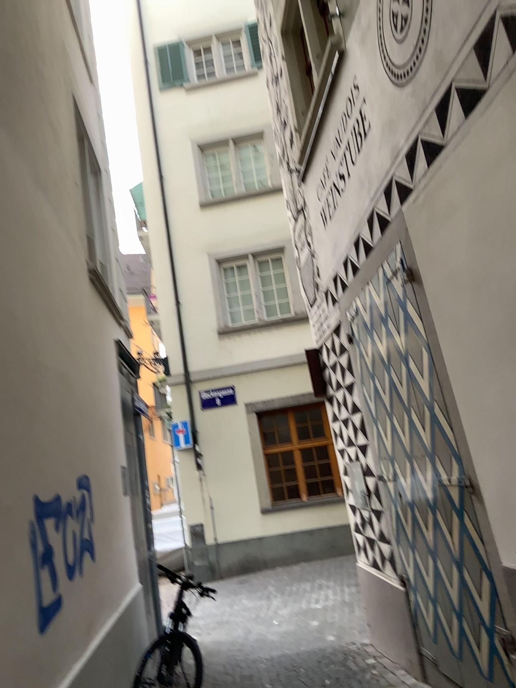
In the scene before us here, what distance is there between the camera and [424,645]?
3.90m

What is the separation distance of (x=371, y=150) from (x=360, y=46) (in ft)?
2.14

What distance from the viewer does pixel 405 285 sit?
330 cm

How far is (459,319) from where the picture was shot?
2734mm

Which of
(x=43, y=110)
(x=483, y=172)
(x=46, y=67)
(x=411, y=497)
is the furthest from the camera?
(x=46, y=67)

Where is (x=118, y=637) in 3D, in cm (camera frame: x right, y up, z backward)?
(-107, -225, -438)

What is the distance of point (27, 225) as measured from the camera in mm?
3152

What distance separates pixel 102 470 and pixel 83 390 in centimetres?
76

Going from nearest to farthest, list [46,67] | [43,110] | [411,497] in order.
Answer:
1. [411,497]
2. [43,110]
3. [46,67]

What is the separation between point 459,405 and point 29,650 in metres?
2.21

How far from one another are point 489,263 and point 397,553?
8.58ft

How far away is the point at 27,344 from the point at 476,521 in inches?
94.5

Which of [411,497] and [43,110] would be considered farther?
[43,110]

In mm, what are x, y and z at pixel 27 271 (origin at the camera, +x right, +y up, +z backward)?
(-1229, 374, -3039)

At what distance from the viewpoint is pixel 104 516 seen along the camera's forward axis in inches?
177

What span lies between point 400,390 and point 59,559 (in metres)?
2.22

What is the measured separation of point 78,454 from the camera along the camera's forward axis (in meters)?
3.85

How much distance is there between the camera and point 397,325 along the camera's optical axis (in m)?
3.55

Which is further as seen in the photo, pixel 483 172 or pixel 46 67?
pixel 46 67

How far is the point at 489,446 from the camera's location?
8.65 feet

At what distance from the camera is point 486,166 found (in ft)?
7.58

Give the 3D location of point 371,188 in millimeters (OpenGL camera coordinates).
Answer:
(692, 952, -3551)

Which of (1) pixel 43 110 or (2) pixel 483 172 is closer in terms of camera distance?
(2) pixel 483 172
